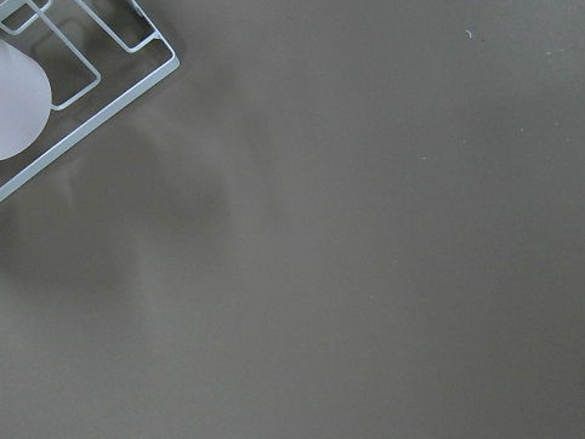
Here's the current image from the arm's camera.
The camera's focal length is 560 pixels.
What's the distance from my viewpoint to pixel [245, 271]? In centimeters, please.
Along the camera's viewing axis, pixel [245, 271] is 41.0 cm out.
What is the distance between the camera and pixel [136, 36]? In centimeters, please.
From the viewpoint of this photo, pixel [136, 36] is 45.0 cm away.
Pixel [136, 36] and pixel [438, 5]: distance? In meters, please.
The 3D distance between pixel [136, 36] and pixel [438, 5] comes to 0.237 m.
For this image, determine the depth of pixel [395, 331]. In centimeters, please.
Pixel [395, 331] is at a depth of 39.6 cm.
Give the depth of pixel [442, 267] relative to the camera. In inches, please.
The distance from the camera to pixel [442, 267] is 15.9 in.
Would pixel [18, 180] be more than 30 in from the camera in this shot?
No
